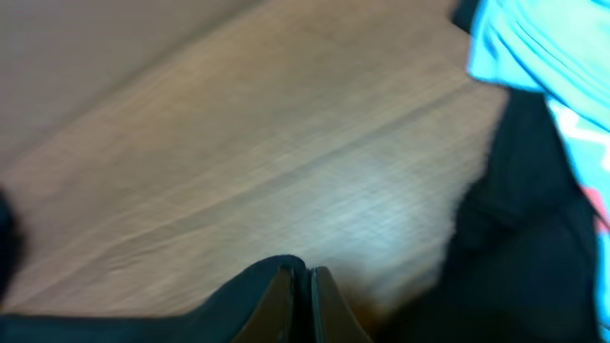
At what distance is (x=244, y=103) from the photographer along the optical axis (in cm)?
25.7

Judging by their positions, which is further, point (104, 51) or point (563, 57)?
point (104, 51)

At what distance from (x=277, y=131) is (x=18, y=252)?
0.868 ft

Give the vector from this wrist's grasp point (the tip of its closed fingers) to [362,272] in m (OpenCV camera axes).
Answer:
(0.038, 0.029, 0.099)

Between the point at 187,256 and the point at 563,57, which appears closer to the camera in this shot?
the point at 563,57

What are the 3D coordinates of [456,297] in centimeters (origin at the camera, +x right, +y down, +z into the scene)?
(8.2, 6.8, 16.4)

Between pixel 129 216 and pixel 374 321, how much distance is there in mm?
207

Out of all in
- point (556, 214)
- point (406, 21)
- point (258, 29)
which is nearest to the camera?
point (556, 214)

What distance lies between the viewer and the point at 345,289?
0.19 metres

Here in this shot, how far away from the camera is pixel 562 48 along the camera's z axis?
0.572ft

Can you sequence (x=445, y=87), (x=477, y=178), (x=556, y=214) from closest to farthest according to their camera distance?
(x=556, y=214) → (x=477, y=178) → (x=445, y=87)

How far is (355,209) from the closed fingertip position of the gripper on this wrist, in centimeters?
11.7

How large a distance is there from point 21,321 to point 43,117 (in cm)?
18.4

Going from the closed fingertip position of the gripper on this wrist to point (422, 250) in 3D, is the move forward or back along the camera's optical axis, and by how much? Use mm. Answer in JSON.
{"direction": "forward", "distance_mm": 92}

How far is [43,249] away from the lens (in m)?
0.27

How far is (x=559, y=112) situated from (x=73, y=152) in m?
0.39

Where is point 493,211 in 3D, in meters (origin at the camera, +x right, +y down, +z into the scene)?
(0.106, 0.023, 0.170)

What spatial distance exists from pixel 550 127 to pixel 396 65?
105mm

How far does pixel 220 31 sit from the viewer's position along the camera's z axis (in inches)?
11.34

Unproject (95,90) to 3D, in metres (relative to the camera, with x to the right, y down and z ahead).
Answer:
(-0.201, -0.077, 0.299)

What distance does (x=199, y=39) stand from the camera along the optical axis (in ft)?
0.96

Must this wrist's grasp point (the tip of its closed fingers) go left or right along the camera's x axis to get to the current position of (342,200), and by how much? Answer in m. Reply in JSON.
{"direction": "right", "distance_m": 0.028}

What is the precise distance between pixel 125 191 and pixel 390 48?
0.25m

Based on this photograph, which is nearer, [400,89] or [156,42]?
[400,89]

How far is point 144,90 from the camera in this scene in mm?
294

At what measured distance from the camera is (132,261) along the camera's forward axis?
24.3 cm

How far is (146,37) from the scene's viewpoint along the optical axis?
0.29 meters
